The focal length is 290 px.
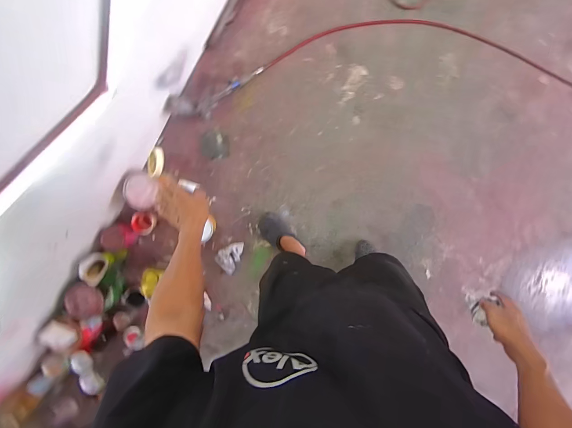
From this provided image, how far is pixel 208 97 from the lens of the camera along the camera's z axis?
4.419ft

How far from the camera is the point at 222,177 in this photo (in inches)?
56.63

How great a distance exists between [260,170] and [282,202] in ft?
0.62

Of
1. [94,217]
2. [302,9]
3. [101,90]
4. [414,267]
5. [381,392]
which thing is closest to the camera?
[381,392]

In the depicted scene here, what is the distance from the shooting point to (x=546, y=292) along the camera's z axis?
1.61m

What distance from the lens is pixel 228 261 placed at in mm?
1483

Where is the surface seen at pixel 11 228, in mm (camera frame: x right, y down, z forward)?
(-734, 39, 782)

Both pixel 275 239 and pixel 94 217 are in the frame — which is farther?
pixel 275 239

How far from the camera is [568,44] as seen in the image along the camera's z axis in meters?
1.38

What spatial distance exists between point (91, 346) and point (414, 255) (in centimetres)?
172.1

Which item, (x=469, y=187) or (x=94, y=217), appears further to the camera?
(x=469, y=187)

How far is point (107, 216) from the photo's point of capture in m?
1.34

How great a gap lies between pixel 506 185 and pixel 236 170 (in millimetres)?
1381

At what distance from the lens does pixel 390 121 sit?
4.807 ft

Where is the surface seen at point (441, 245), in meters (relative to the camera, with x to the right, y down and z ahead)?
(0.827, 0.169, 1.551)

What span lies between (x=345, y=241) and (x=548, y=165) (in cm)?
110.5

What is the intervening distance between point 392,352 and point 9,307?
130.5 cm

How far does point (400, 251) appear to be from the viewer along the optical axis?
1.53 meters

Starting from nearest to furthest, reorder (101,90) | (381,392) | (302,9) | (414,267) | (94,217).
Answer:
1. (381,392)
2. (101,90)
3. (94,217)
4. (302,9)
5. (414,267)

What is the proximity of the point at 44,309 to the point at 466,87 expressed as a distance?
218.7 cm

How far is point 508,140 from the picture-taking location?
1461mm

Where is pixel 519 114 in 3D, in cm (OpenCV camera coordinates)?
(114.2, -48.6, 142.7)

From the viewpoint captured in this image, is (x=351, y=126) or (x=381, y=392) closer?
(x=381, y=392)
